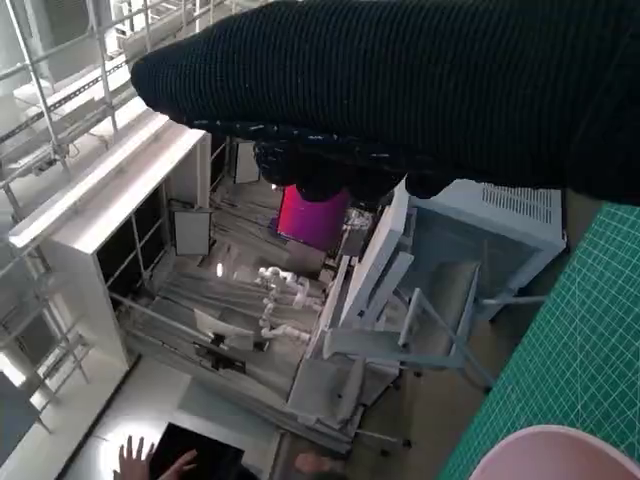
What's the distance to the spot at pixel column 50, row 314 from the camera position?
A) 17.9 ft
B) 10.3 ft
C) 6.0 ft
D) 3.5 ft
B
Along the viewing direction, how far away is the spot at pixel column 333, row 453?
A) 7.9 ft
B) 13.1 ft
B
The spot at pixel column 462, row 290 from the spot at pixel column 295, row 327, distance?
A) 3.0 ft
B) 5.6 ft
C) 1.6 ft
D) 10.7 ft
D
